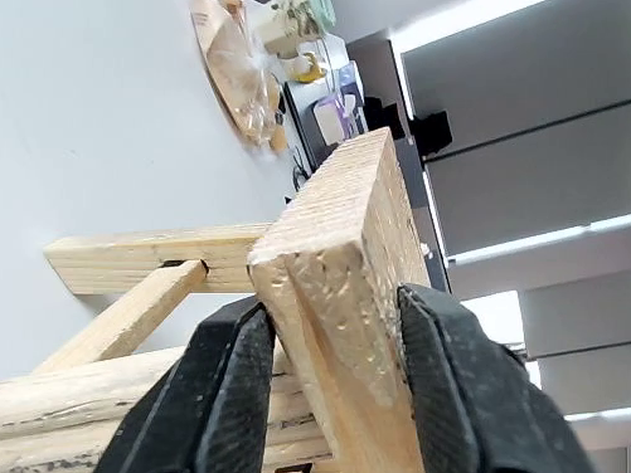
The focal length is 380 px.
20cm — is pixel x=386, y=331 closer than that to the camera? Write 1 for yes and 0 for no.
1

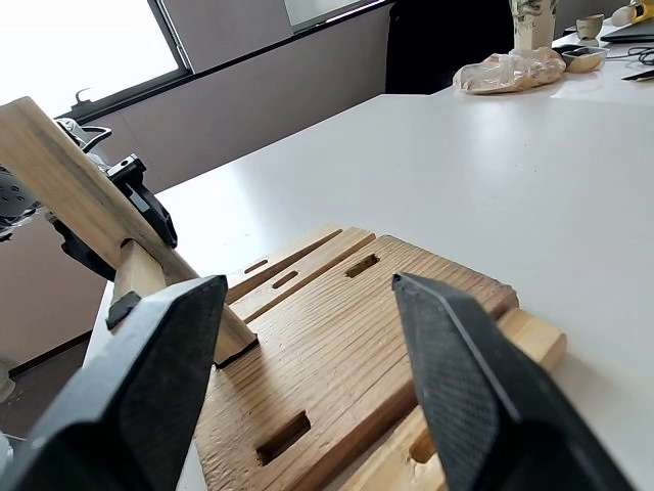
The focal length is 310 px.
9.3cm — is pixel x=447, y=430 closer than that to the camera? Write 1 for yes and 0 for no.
1

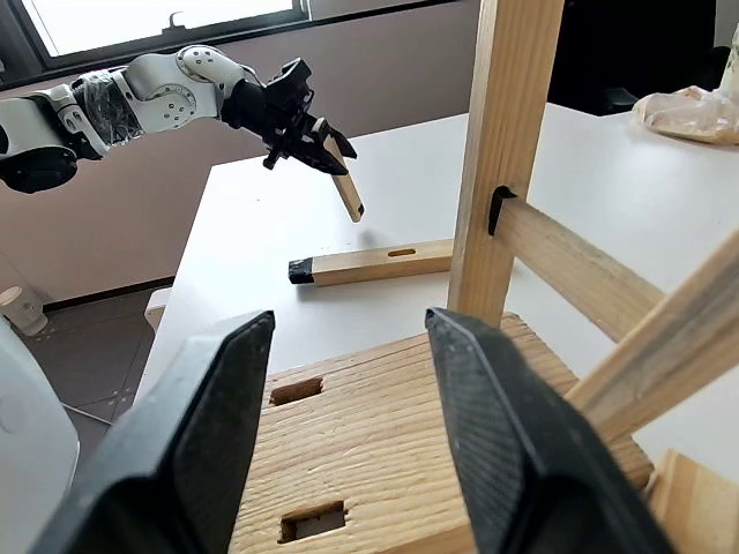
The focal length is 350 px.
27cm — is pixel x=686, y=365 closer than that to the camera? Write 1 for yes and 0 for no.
1

